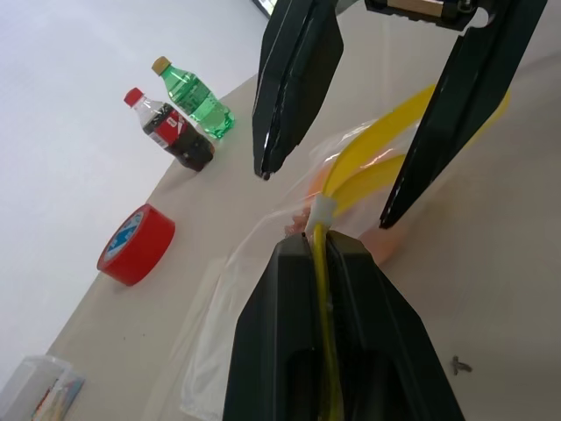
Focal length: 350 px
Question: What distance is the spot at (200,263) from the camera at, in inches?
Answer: around 14.0 in

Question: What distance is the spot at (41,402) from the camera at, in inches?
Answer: around 15.3 in

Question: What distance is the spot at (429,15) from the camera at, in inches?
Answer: around 4.3 in

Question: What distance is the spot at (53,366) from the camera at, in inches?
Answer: around 14.6 in

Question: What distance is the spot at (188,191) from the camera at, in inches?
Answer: around 21.4 in

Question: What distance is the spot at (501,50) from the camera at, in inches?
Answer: around 3.6 in

